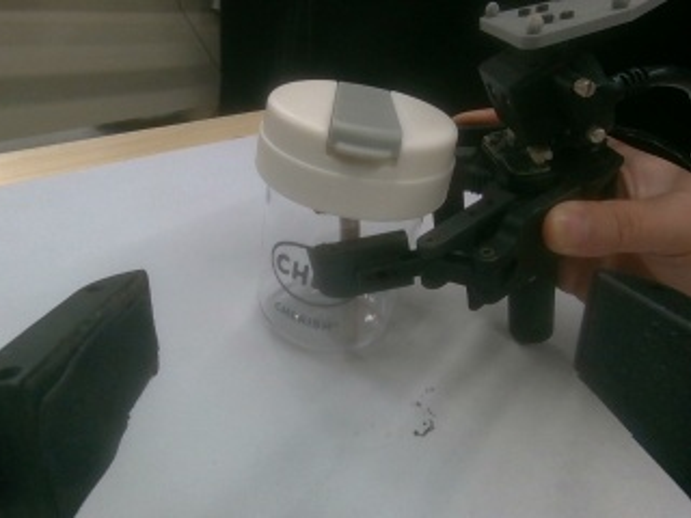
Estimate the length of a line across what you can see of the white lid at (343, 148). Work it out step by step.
Actual size ≈ 7.6 cm
Endpoints: (260, 131), (452, 172)
Apparent size = √((452 - 260)² + (172 - 131)²) = 196 px
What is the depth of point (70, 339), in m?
0.07
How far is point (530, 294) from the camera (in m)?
0.23
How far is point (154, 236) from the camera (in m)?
0.30
